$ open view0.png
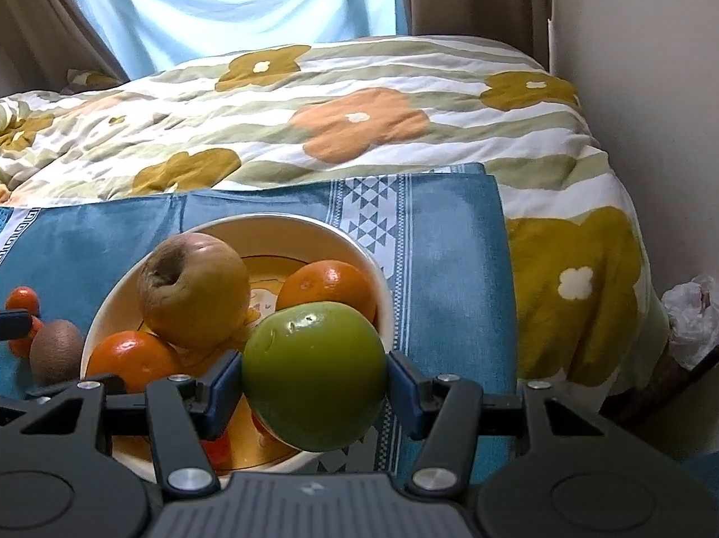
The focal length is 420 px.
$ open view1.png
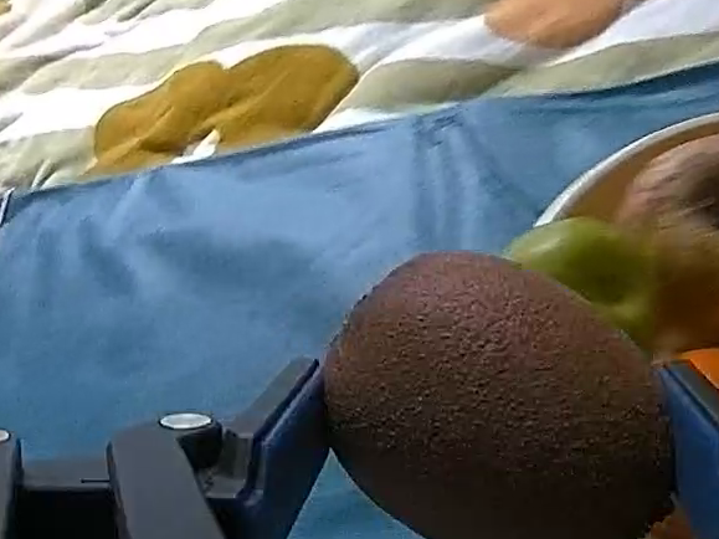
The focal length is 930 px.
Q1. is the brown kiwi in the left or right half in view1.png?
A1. Right.

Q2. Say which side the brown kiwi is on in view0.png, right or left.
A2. Left.

